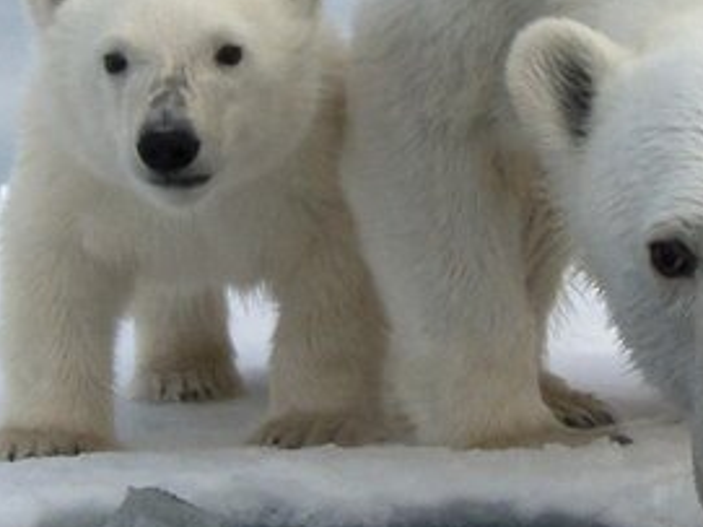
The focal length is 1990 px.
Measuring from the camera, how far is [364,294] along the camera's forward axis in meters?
5.16

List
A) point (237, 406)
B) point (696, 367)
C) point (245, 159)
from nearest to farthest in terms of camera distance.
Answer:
point (696, 367) → point (245, 159) → point (237, 406)

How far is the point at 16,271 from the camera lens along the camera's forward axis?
519 cm

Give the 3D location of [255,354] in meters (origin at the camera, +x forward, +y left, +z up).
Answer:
(7.28, 0.35, -0.33)

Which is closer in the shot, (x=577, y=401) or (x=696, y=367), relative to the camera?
(x=696, y=367)

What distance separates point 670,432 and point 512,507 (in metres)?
0.94

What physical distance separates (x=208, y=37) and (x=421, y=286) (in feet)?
2.90

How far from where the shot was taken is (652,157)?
3.06 metres

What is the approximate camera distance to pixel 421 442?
15.6 feet

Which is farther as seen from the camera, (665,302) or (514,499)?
(514,499)

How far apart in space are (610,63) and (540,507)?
1161mm

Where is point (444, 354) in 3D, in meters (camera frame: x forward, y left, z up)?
(4.54, -0.21, -0.21)

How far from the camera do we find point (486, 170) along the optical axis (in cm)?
451

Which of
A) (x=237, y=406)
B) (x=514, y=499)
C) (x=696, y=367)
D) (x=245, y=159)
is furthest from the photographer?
(x=237, y=406)

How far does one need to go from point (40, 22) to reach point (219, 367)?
139cm

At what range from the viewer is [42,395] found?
5.11 meters

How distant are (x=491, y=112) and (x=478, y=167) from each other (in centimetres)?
13

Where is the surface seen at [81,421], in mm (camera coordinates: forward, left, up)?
(5122, 686, -402)

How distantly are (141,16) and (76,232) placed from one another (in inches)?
24.5

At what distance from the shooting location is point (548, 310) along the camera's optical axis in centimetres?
545

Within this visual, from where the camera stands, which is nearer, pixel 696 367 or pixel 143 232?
pixel 696 367

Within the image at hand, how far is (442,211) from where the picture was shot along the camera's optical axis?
4.49 m

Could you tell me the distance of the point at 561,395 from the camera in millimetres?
5469
